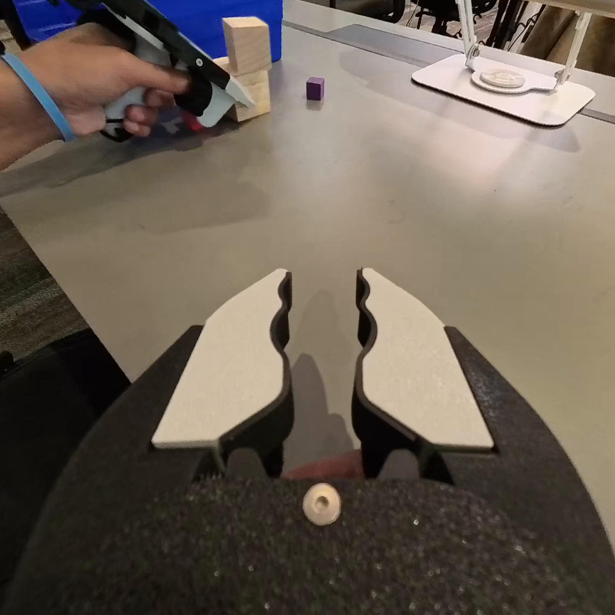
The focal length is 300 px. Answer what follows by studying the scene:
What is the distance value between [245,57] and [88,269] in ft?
0.890

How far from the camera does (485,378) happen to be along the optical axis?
0.075 m

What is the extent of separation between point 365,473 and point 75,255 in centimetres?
26.2

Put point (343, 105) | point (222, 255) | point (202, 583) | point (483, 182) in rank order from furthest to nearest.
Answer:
1. point (343, 105)
2. point (483, 182)
3. point (222, 255)
4. point (202, 583)

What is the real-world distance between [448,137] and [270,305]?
36.1 centimetres

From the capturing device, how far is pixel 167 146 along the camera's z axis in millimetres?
340

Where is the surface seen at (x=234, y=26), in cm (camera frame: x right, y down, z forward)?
(-7.2, -27.9, 29.3)

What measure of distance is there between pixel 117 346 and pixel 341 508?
0.642ft

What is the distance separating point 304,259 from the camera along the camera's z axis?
0.783 feet

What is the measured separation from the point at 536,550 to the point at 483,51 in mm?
743

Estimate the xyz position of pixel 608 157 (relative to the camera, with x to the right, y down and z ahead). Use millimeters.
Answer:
(336, -168, 309)

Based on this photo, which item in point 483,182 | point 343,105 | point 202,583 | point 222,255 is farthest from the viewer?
point 343,105

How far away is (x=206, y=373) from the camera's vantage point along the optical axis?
7.9 centimetres

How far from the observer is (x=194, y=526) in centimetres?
4.9

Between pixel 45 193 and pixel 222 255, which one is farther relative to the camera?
pixel 45 193

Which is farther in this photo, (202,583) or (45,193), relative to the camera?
(45,193)

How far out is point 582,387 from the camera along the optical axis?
6.82 inches

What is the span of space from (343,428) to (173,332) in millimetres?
125

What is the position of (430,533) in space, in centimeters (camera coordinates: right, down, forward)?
(1.9, 3.4, 4.7)

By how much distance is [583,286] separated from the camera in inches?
8.42

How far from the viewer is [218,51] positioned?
16.14 inches

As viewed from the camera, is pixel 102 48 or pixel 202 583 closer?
pixel 202 583

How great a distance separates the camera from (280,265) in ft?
0.774
